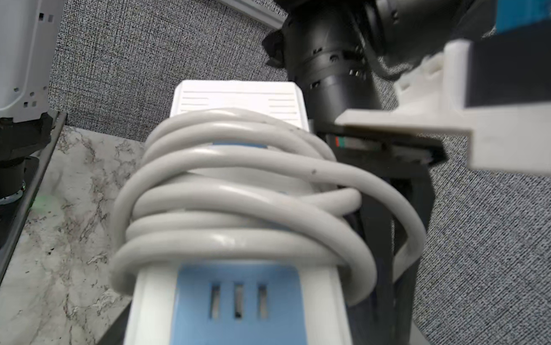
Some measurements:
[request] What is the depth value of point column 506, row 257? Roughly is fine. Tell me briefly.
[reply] Around 22 inches.
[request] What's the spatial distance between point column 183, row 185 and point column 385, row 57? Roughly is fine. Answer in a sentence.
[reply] They're about 7 inches apart.
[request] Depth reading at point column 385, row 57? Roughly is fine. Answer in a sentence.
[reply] The depth is 8 inches.
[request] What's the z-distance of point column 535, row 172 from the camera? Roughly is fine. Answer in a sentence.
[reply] It's 3 inches away.
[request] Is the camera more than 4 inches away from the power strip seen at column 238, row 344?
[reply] no
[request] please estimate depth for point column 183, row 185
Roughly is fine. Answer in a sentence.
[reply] I'd say 3 inches.
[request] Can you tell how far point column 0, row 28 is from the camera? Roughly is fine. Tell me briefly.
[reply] Maybe 10 inches.
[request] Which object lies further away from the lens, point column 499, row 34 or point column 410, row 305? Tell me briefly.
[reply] Probably point column 410, row 305.
